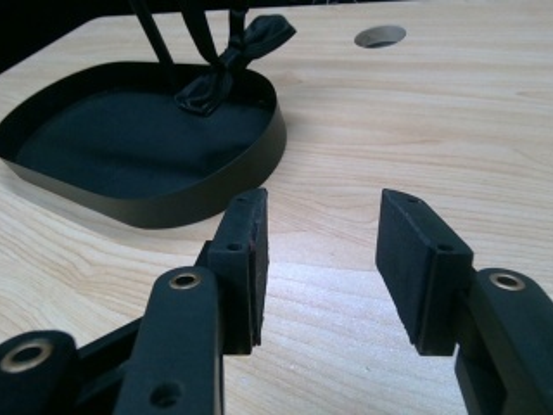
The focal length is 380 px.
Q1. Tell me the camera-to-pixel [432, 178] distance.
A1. 22.1 cm.

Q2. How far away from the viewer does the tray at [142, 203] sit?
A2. 23.0 cm.

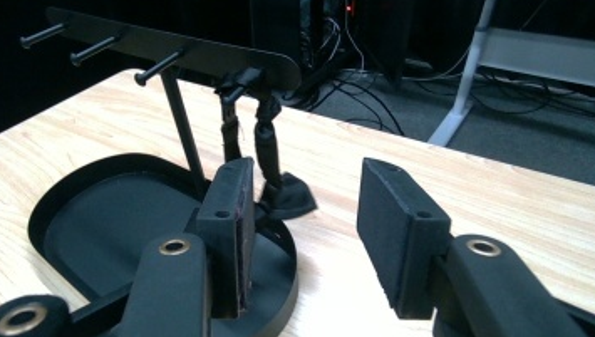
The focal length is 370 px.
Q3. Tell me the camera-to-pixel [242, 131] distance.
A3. 49.7 cm.

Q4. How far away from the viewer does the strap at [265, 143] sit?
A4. 24.3 cm.

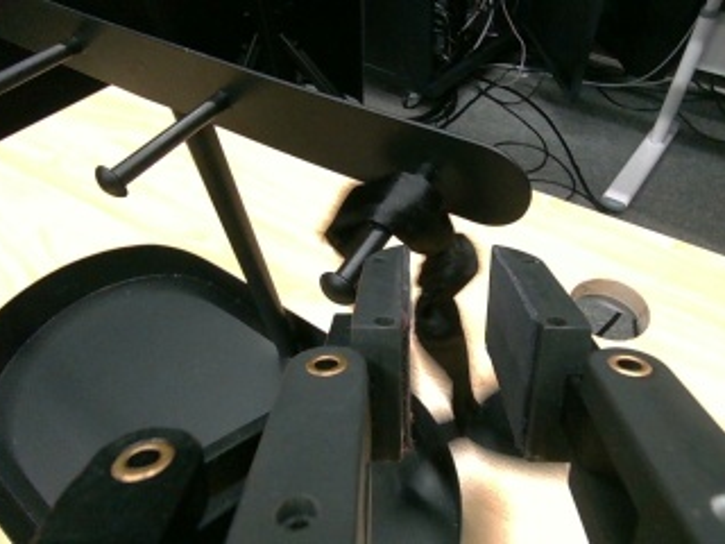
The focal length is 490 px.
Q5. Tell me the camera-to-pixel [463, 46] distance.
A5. 163.4 cm.

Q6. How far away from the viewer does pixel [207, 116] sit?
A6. 14.1 cm.

